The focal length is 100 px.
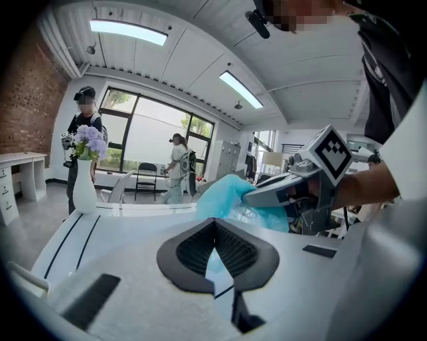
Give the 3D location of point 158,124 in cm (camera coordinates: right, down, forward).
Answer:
(-160.4, -129.9, 259.7)

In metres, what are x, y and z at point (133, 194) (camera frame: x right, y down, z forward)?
(-1.935, 0.636, 2.017)

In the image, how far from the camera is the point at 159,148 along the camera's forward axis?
9.005 feet

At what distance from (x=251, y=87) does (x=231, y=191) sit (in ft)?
8.539

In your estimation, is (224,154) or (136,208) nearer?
(136,208)

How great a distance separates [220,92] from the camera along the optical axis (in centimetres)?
224.3

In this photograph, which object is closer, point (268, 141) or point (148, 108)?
point (148, 108)

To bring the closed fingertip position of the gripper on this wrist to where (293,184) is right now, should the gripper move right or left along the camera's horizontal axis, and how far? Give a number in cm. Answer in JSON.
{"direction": "right", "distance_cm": 10.2}

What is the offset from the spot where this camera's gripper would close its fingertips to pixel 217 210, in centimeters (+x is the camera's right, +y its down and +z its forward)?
(0.0, 2.3, 6.5)

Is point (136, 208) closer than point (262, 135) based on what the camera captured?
Yes

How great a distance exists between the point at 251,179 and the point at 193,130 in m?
3.214

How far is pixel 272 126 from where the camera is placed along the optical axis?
9.985ft

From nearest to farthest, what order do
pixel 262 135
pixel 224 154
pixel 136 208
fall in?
pixel 136 208
pixel 224 154
pixel 262 135

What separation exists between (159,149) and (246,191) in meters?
3.104

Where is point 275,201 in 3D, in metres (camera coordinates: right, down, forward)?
(0.091, 0.050, 0.131)

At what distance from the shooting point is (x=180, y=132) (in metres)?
3.015

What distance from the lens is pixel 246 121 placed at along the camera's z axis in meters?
3.557

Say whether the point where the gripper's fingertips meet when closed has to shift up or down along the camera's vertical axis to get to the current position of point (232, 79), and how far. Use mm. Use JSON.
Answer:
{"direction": "up", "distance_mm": 1563}

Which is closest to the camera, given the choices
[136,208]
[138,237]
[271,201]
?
[271,201]

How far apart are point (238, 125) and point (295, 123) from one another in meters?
2.168

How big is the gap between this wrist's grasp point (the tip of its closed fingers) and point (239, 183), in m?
0.094

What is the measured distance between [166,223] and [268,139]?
6299mm

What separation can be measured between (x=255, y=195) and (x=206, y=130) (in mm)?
3709

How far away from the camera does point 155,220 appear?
0.353 meters

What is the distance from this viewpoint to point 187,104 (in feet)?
8.791

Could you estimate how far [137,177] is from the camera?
2.084 metres

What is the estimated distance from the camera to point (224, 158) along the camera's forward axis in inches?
128.57
